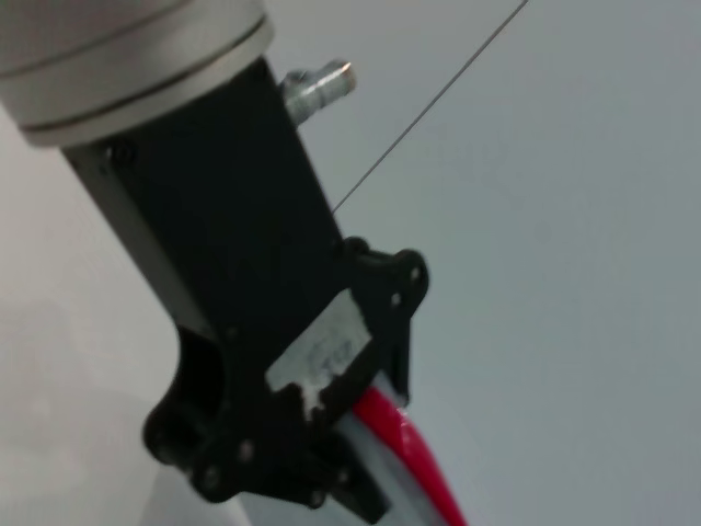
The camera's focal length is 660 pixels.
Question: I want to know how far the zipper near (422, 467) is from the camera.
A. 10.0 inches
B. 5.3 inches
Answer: B

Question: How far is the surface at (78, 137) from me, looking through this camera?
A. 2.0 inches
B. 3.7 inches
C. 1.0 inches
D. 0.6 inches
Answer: B

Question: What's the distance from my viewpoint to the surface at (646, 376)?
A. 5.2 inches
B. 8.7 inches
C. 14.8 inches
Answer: C

